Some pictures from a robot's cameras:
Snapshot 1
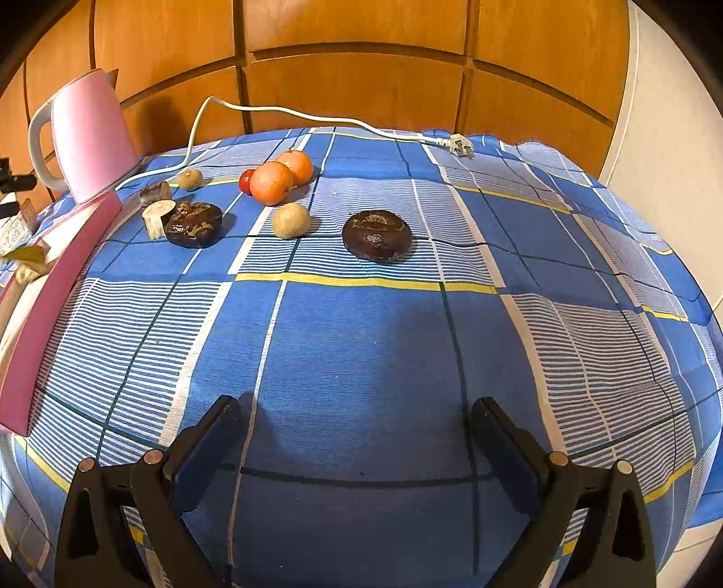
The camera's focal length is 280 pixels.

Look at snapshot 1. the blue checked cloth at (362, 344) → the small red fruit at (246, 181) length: 20 cm
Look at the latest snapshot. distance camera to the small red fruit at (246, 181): 22 cm
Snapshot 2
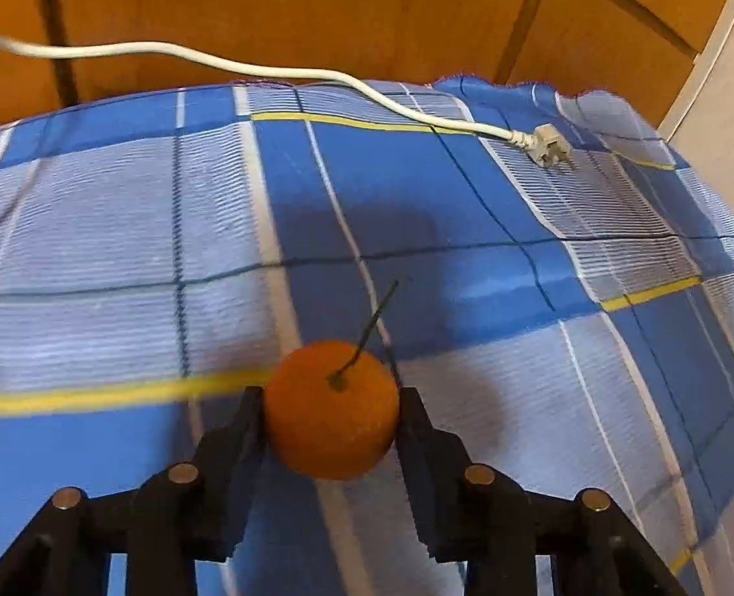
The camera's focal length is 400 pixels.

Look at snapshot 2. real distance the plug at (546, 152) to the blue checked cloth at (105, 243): 29 cm
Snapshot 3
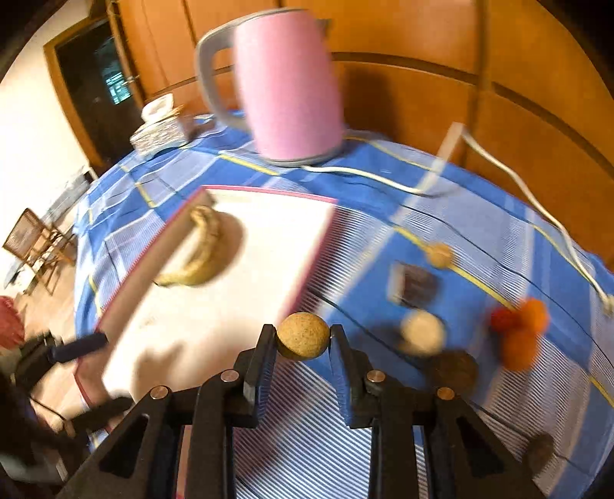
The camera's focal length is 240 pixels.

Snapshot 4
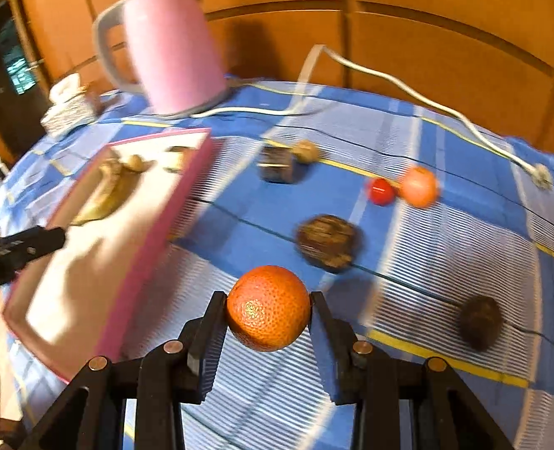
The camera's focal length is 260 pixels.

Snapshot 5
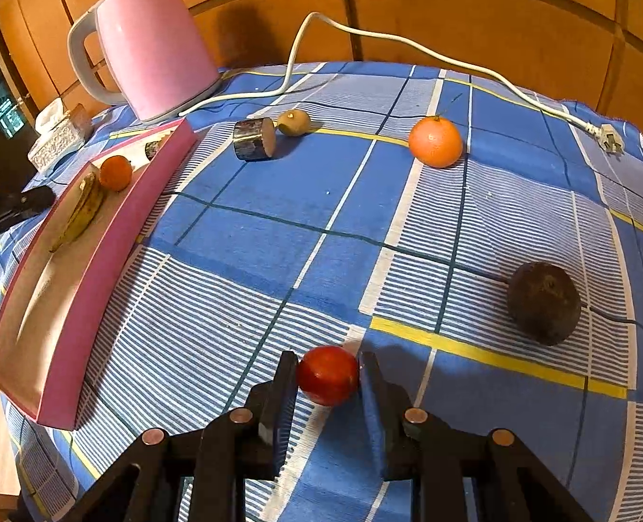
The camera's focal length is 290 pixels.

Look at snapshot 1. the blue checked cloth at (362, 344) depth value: 13 cm
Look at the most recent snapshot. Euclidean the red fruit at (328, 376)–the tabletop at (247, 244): 10 cm
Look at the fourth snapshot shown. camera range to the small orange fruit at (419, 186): 21 cm
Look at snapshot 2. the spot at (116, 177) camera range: 17 cm
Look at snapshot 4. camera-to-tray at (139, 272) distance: 18 cm
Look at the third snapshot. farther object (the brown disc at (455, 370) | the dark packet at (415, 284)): The dark packet
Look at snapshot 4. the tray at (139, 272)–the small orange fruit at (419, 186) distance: 25 cm
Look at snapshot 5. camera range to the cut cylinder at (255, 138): 21 cm
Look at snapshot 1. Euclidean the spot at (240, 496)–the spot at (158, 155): 55 cm
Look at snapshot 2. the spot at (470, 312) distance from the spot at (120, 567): 17 cm
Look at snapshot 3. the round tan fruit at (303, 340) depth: 11 cm
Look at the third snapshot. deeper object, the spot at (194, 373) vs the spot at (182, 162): The spot at (182, 162)
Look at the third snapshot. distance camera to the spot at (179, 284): 23 cm
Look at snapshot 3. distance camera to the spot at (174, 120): 45 cm
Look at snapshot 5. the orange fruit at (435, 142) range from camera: 18 cm
